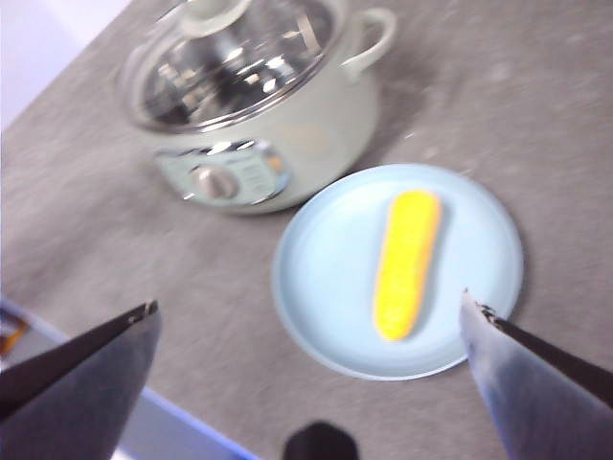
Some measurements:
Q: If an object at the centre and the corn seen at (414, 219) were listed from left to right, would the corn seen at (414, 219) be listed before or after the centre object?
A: after
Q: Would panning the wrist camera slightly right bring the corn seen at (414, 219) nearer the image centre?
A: yes
